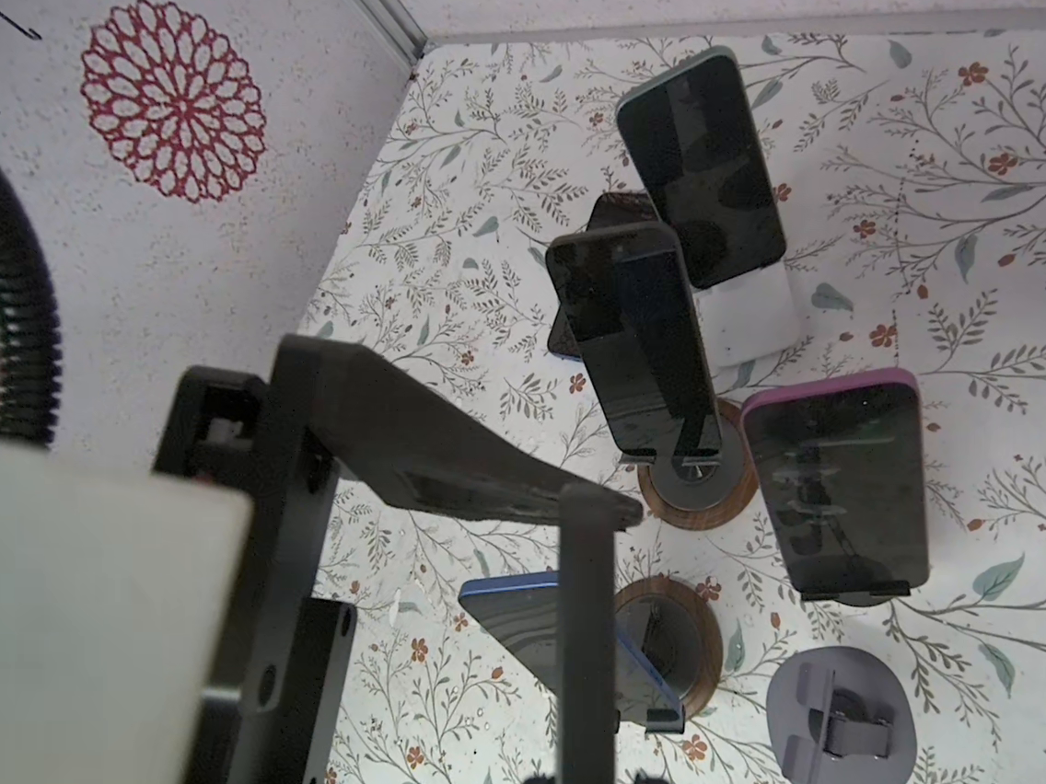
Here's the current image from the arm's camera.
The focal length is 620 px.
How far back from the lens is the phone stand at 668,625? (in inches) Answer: Approx. 17 inches.
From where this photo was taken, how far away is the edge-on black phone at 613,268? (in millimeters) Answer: Approx. 307 millimeters.
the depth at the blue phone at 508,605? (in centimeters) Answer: Approx. 30 centimeters.
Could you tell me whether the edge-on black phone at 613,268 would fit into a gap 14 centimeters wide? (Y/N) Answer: Y.
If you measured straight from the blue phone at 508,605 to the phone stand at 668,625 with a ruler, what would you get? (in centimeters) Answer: Approx. 16 centimeters.
